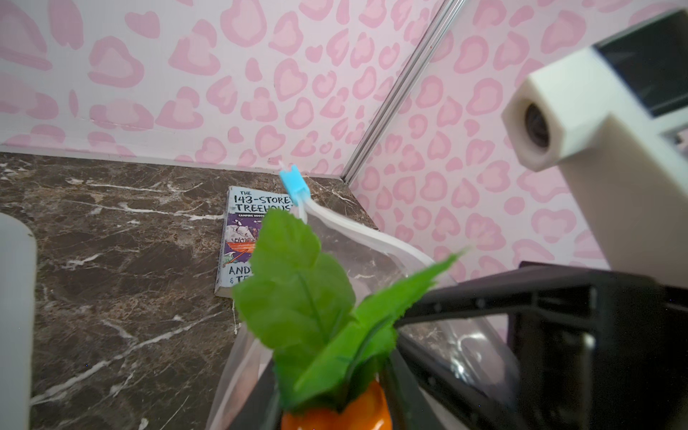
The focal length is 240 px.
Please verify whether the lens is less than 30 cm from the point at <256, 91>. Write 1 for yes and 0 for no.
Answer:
0
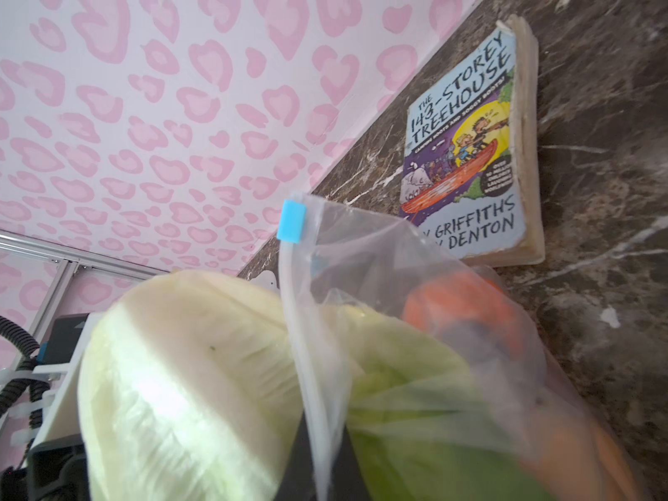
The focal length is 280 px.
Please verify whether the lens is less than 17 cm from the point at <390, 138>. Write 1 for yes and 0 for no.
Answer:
0
